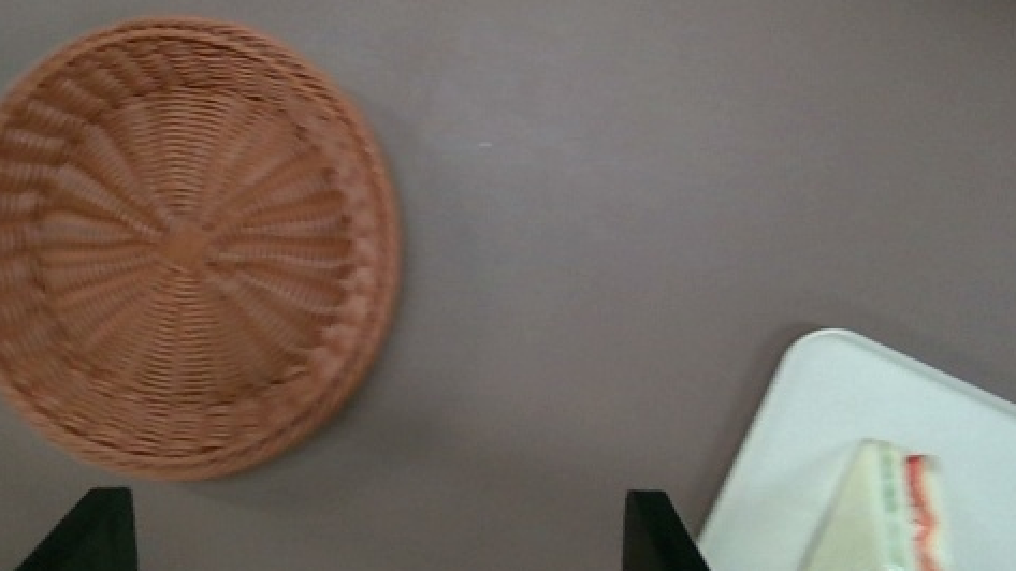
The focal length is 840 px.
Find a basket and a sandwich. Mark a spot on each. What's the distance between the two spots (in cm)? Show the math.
Basket: at (175, 245), depth ≈ 56.7 cm
Sandwich: at (886, 535), depth ≈ 50.5 cm
Offset across the image ≈ 48.6 cm
Depth offset = 56.7 − 50.5 = 6.2 cm
Distance = √(offset across the image² + depth offset²) = √(48.6² + 6.2²) = 49.0 cm
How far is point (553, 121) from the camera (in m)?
0.57
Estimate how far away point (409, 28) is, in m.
0.57
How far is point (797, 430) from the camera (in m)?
0.56
